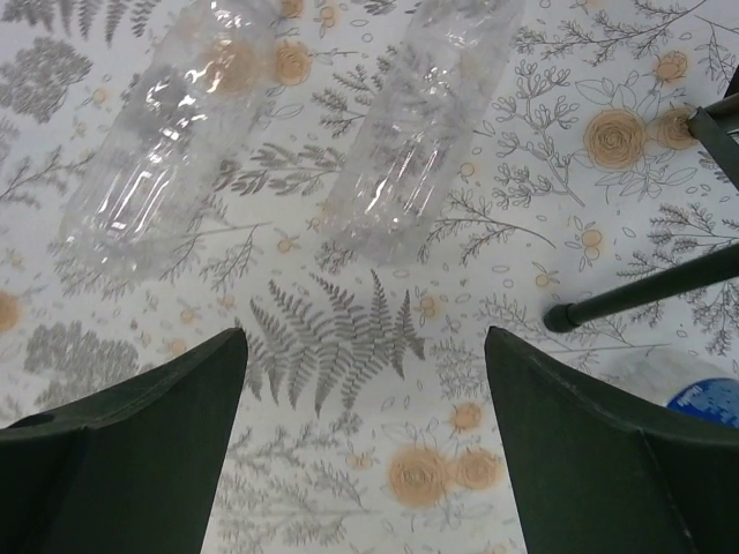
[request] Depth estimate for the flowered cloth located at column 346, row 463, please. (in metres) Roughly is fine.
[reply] 0.32 metres.
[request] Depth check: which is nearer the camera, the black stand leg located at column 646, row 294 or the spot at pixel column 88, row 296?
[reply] The black stand leg located at column 646, row 294.
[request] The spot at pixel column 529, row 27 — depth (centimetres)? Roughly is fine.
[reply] 29 centimetres.
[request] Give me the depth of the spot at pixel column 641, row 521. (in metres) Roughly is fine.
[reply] 0.07 metres.
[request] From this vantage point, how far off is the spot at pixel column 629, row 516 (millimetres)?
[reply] 68 millimetres.
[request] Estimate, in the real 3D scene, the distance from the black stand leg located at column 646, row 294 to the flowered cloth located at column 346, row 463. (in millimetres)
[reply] 222 millimetres.
